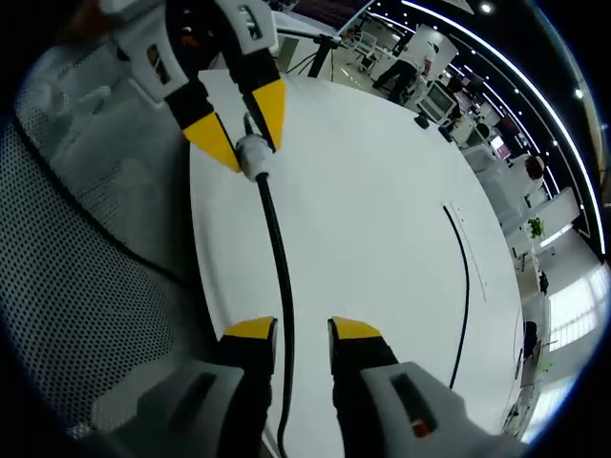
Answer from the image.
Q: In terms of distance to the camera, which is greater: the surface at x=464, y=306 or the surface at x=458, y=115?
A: the surface at x=458, y=115
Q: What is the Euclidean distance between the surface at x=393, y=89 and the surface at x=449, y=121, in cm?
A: roughly 121.0 centimetres
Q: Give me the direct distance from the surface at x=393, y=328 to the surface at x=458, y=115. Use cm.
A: roughly 303.3 centimetres
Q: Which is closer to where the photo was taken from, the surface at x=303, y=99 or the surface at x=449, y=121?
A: the surface at x=303, y=99
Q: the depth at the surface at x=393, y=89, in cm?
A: roughly 259.9 centimetres
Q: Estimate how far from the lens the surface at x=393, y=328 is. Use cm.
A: roughly 22.5 centimetres
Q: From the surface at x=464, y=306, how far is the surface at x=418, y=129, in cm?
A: roughly 61.8 centimetres
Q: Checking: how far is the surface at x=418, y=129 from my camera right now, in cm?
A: roughly 59.3 centimetres
